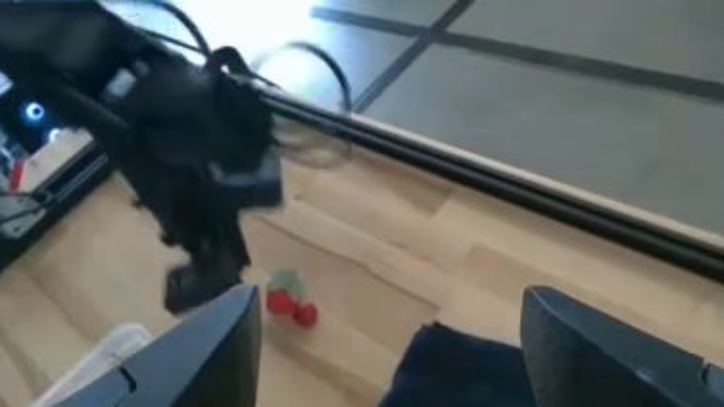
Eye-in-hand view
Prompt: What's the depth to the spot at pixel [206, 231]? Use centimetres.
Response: 50.2 centimetres

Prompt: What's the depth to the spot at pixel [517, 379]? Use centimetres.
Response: 47.1 centimetres

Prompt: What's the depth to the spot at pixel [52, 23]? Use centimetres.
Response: 40.9 centimetres

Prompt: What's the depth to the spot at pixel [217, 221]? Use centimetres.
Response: 50.6 centimetres

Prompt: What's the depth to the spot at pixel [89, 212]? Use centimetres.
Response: 81.4 centimetres

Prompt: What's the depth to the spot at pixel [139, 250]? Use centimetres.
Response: 72.8 centimetres

